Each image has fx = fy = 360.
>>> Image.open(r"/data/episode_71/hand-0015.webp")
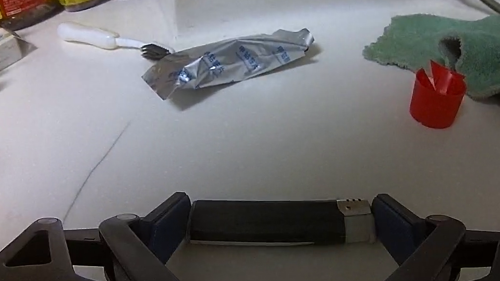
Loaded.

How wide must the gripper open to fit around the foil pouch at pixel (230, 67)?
approx. 3.1 cm
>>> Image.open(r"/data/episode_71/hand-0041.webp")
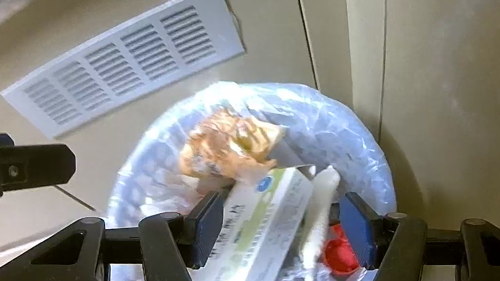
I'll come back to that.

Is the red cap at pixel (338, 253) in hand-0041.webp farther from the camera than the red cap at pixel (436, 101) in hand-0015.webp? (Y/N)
Y
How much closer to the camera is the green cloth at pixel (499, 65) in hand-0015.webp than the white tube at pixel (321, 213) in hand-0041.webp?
5.4 cm
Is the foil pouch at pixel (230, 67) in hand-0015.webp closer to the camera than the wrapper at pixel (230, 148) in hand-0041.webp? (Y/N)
Y
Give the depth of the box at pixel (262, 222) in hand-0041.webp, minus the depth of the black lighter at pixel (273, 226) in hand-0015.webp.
11.7 cm
